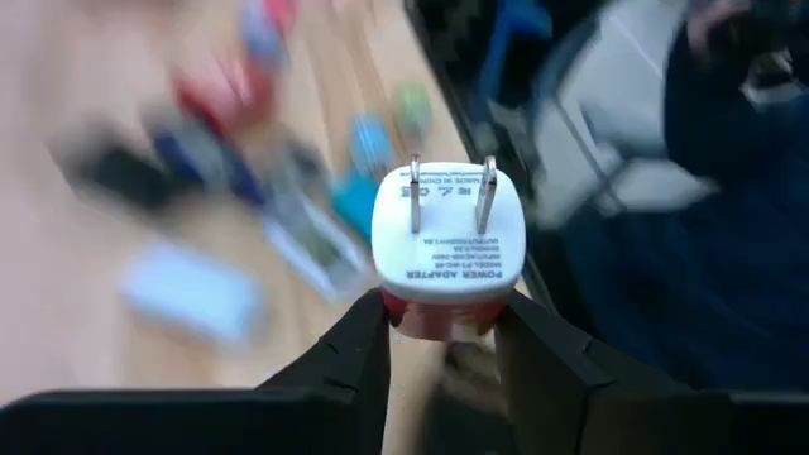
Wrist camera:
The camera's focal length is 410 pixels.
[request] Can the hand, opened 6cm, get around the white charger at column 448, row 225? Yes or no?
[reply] yes
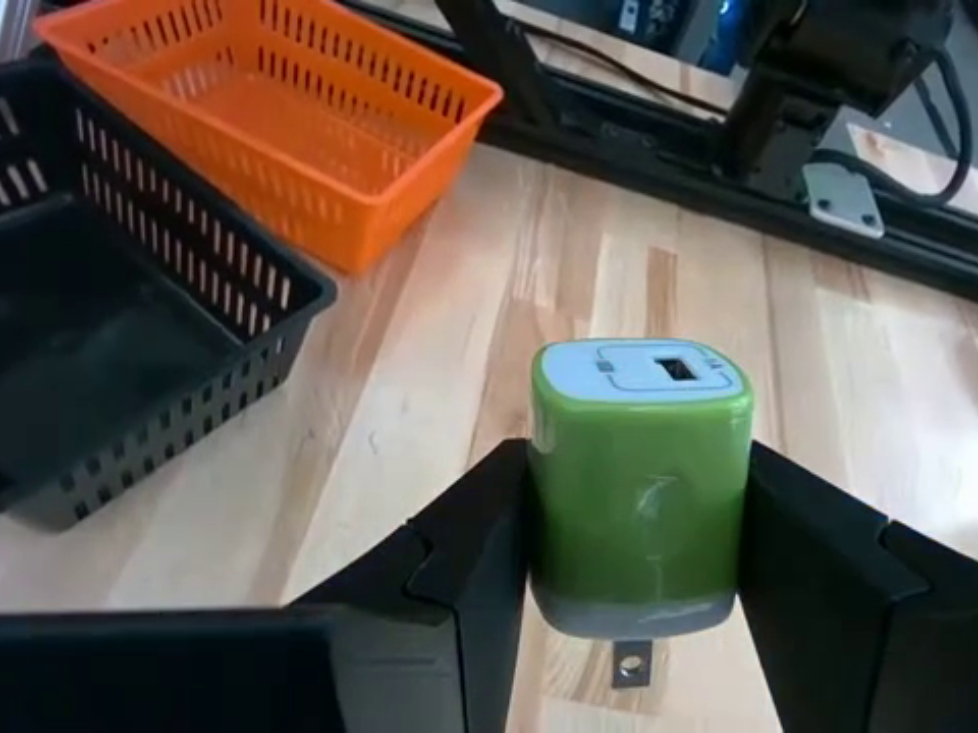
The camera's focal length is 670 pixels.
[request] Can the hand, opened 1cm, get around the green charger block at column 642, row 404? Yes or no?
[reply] no
